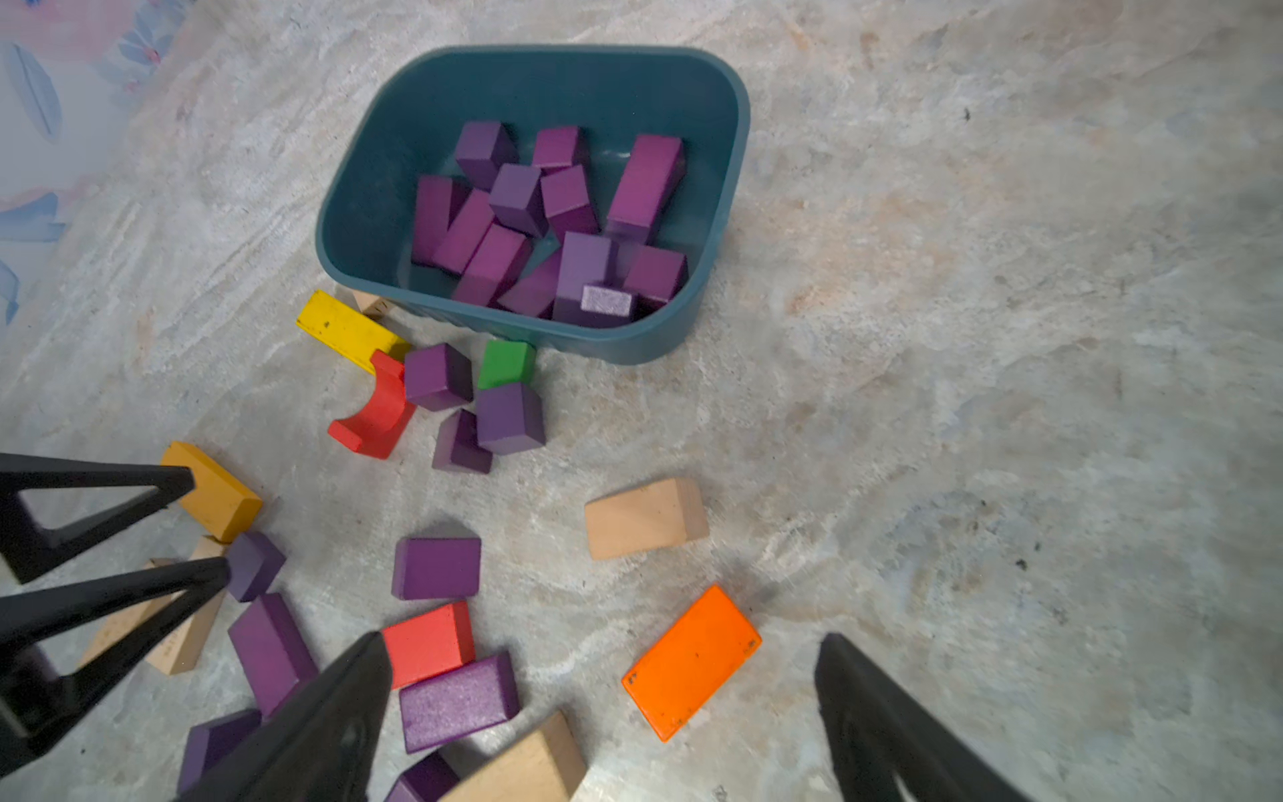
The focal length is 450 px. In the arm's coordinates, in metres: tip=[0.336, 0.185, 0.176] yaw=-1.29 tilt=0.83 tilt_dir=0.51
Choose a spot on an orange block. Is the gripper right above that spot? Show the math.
Orange block: pixel (692, 661)
Spot straight below the gripper: (684, 607)
Offset right in the picture: about 0.006 m
Offset up in the picture: about -0.020 m
Picture right, in the arm's axes = (cos(yaw), sin(yaw)) = (cos(-1.29), sin(-1.29)) = (0.277, -0.961)
Picture up, in the arm's axes = (-sin(yaw), cos(yaw)) = (0.961, 0.277)
Move = offset right * picture right + offset up * picture up = 0.006 * (0.277, -0.961) + (-0.020) * (0.961, 0.277) = (-0.018, -0.011) m
New position = tip + move = (0.336, 0.185) + (-0.018, -0.011) = (0.318, 0.174) m
Distance to move = sqrt((-0.018)^2 + (-0.011)^2) = 0.021 m
Lined up (within 0.02 m)? 0.021 >= 0.02, so no
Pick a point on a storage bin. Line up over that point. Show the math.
Storage bin: pixel (526, 65)
Spot straight below the gripper: (684, 607)
Offset right in the picture: about -0.077 m
Offset up in the picture: about 0.286 m
Picture right, in the arm's axes = (cos(yaw), sin(yaw)) = (cos(-1.29), sin(-1.29)) = (0.277, -0.961)
Picture up, in the arm's axes = (-sin(yaw), cos(yaw)) = (0.961, 0.277)
Move = offset right * picture right + offset up * picture up = -0.077 * (0.277, -0.961) + 0.286 * (0.961, 0.277) = (0.254, 0.153) m
New position = tip + move = (0.336, 0.185) + (0.254, 0.153) = (0.590, 0.338) m
Distance to move = sqrt(0.254^2 + 0.153^2) = 0.297 m
Lined up before moving (within 0.02 m)? 0.297 >= 0.02, so no
